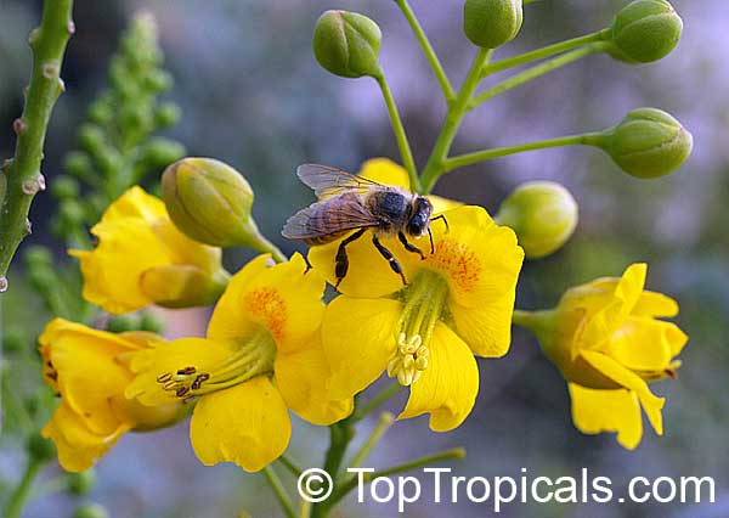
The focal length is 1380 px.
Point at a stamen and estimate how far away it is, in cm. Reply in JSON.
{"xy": [225, 370], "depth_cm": 12.1}
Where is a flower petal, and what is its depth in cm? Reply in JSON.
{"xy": [271, 303], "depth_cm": 12.1}
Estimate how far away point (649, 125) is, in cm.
13.2
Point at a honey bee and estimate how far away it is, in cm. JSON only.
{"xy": [359, 214], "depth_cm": 12.2}
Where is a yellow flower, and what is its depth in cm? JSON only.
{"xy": [423, 313], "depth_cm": 12.2}
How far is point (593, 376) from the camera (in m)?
0.13
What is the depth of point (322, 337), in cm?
11.7
